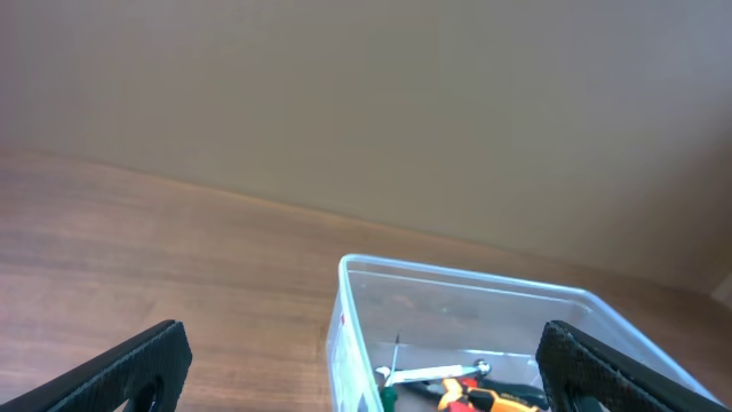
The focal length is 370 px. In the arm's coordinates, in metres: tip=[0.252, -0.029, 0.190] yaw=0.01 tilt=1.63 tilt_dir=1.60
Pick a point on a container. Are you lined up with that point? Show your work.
Container: at (463, 315)
Spot straight below the gripper: below the image
Error right in the image ≈ 0.156 m
Error up in the image ≈ 0.245 m
Image right, in the arm's axes = (cos(yaw), sin(yaw)) = (cos(0.01), sin(0.01)) = (1.000, 0.010)
Image up, in the arm's axes = (-sin(yaw), cos(yaw)) = (-0.010, 1.000)
Move = error right · image right + error up · image up = 0.156 · (1.000, 0.010) + 0.245 · (-0.010, 1.000) = (0.154, 0.247) m
Goal = tip + move = (0.252, -0.029) + (0.154, 0.247) = (0.406, 0.218) m
Length of the move = √(0.154² + 0.247²) = 0.291 m
Lined up (within 0.02 m)? 0.291 ≥ 0.02, so no
